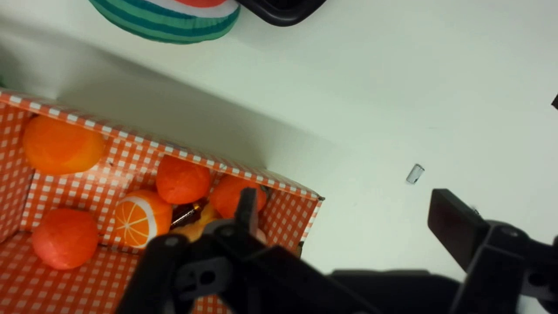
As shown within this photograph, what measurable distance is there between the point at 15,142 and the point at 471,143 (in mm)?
506

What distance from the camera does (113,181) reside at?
0.32 meters

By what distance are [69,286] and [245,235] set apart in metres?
0.27

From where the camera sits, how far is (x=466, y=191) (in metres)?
0.47

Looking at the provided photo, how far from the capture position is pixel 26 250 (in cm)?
29.7

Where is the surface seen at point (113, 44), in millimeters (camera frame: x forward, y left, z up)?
(288, 150, 102)

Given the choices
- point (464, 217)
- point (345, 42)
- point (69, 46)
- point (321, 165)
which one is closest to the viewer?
point (464, 217)

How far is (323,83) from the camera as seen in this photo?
0.35 meters

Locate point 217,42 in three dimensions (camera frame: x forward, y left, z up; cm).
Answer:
(31.1, 6.1, 11.3)

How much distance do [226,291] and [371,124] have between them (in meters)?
0.31

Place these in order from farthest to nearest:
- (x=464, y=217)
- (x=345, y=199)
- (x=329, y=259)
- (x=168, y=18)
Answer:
(x=329, y=259)
(x=345, y=199)
(x=168, y=18)
(x=464, y=217)

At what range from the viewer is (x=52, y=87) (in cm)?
28.7

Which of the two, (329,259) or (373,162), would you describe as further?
(329,259)

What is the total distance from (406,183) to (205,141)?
10.70 inches

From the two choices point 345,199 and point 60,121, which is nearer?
point 60,121

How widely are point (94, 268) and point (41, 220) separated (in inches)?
2.73

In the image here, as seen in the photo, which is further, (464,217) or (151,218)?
(151,218)

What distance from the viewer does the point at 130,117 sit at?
1.023 feet

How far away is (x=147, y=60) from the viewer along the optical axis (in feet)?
0.98

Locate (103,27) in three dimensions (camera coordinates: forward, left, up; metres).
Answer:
(0.282, 0.156, 0.115)

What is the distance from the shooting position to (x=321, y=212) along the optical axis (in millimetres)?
411

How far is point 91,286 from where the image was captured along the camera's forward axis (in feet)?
0.99

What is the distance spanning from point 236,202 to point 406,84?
0.24 meters
